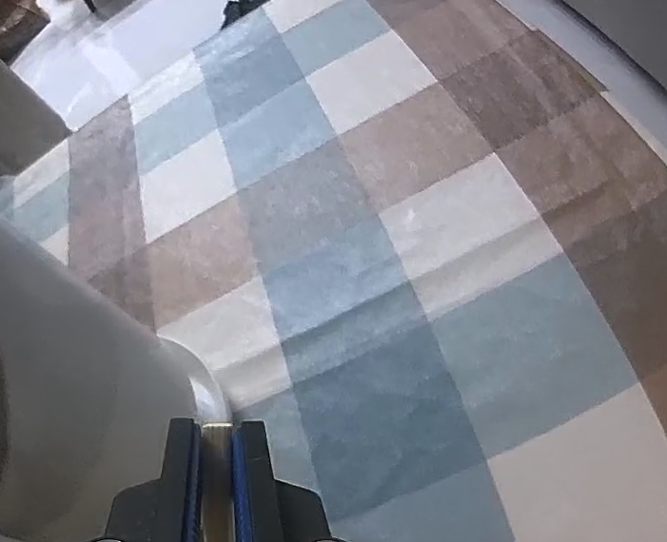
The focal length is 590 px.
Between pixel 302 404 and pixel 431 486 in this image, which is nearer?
pixel 431 486

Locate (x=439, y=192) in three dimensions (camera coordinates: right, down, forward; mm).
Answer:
(50, -36, 271)

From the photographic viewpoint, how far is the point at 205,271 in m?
0.303

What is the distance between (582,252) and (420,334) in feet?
0.251

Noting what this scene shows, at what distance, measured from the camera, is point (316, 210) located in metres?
0.295

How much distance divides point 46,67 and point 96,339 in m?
1.616

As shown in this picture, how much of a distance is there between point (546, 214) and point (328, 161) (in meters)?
0.121

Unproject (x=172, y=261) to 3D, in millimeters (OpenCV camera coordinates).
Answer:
(-89, -5, 318)

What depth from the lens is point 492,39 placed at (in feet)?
1.007

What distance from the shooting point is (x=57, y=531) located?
0.166 m

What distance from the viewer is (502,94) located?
11.22 inches

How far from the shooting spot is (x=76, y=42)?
146.6 cm

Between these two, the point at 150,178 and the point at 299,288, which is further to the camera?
the point at 150,178

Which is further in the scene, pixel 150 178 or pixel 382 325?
pixel 150 178

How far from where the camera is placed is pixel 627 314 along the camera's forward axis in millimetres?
207

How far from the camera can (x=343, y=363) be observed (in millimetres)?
245

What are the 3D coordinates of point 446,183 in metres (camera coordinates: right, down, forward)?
(0.054, -0.041, 0.271)

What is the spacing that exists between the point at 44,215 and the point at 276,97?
0.654 ft

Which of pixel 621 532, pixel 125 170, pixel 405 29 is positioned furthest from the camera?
pixel 125 170

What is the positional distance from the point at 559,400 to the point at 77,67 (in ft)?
4.909

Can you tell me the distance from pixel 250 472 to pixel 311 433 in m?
0.136

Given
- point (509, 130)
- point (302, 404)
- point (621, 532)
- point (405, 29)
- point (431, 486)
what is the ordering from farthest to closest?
point (405, 29) > point (509, 130) > point (302, 404) > point (431, 486) > point (621, 532)

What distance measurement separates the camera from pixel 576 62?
0.276 m
